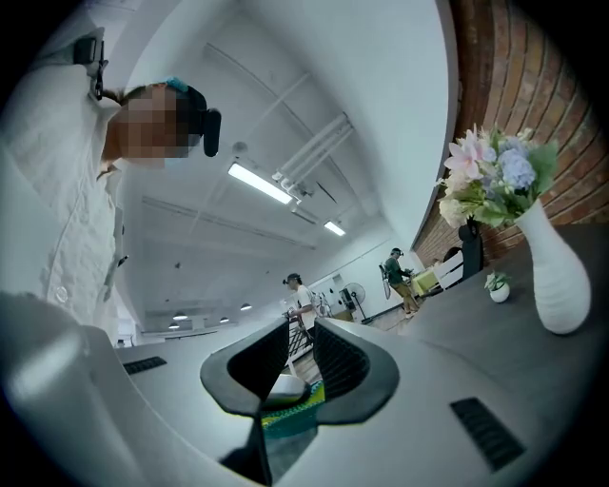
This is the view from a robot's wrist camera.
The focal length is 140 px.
Are the camera and the spot at <285, 153> separated by more than 4 m?
nope
Are the camera and the spot at <397, 307> separated by more than 6 m?
nope
Are the camera and the spot at <200, 275> separated by more than 2.7 m?
yep
Are the camera and the spot at <247, 287> separated by more than 2 m?
yep
